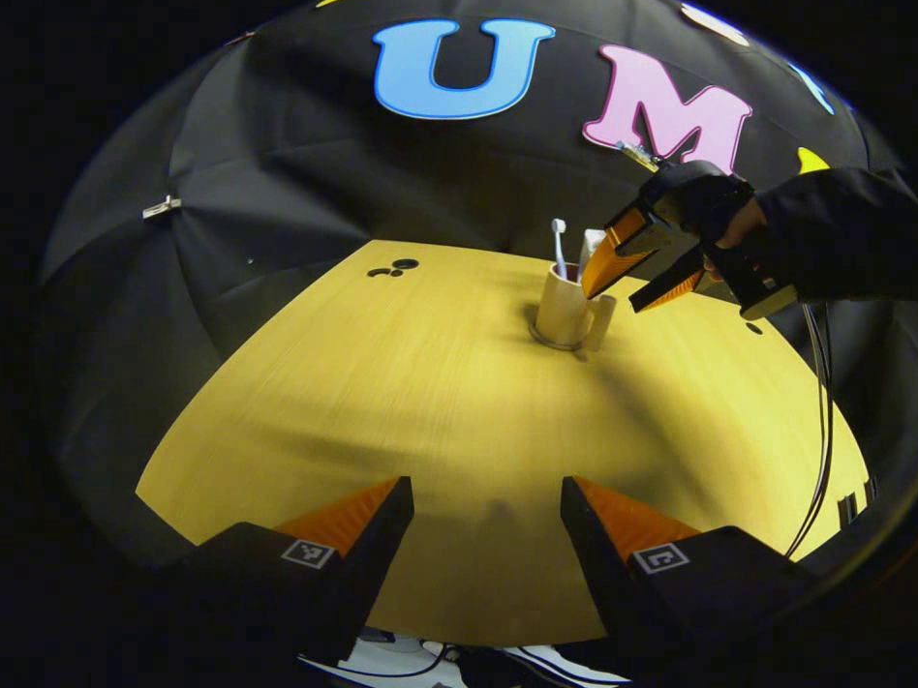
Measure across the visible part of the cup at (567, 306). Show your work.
Real size ≈ 9.5 cm
Edge pixels: (541, 299), (610, 319)
Size in pixels = sqrt((610 - 541)^2 + (319 - 299)^2) = 72 px
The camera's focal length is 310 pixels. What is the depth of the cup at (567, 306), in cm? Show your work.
Distance from the camera = focal length * real size / size in pixels = 310 * 9.5 / 72 = 40.9 cm
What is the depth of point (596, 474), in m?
0.266
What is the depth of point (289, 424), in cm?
25.9
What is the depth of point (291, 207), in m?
0.495
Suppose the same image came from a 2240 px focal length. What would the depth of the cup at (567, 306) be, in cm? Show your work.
Distance from the camera = focal length * real size / size in pixels = 2240 * 9.5 / 72 = 295.6 cm
